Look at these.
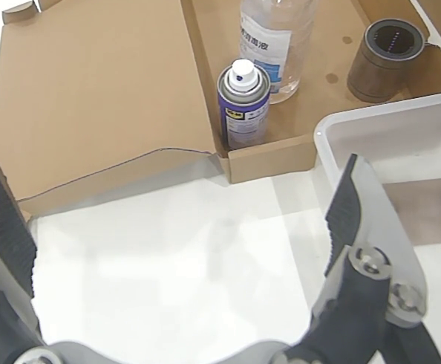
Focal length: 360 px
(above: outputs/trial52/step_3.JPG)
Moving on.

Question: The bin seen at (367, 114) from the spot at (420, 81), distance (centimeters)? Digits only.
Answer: 14

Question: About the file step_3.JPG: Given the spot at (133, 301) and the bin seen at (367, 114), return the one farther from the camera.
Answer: spot at (133, 301)

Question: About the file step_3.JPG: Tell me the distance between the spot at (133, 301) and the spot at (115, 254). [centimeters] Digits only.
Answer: 5

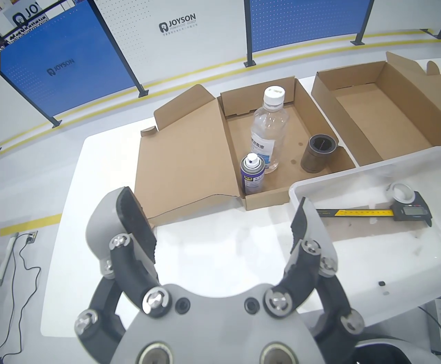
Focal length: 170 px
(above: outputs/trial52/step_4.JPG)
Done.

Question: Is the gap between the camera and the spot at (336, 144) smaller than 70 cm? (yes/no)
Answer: Yes.

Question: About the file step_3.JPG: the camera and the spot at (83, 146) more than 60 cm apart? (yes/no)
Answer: No.

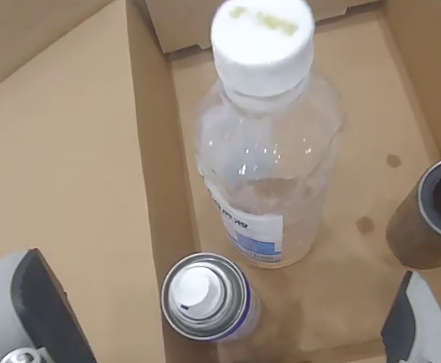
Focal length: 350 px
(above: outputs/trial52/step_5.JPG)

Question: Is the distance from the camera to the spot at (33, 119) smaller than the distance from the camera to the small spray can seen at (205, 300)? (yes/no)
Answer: No.

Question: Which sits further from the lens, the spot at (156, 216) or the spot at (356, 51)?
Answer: spot at (356, 51)

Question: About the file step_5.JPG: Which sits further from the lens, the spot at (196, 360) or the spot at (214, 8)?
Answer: spot at (214, 8)

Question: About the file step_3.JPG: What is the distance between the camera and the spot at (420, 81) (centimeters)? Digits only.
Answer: 37

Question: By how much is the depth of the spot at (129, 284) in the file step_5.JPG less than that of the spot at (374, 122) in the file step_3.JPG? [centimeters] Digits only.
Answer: 8

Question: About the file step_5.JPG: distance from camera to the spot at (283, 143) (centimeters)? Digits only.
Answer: 13

